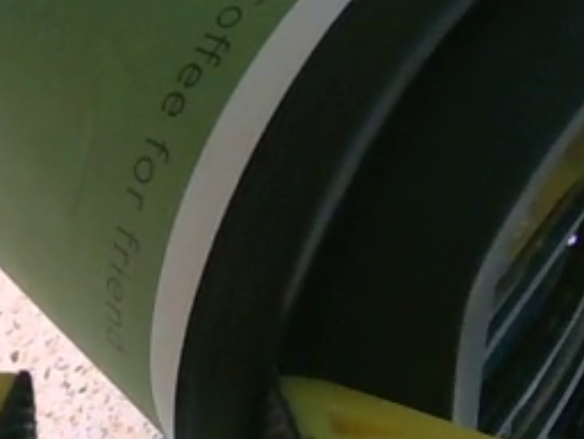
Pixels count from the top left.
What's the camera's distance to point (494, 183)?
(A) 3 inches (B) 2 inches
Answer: (A) 3 inches
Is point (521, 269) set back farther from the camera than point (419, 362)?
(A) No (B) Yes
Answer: (B) Yes
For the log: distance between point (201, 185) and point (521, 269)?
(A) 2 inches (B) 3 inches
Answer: (A) 2 inches
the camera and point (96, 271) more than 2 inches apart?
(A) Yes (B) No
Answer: (A) Yes
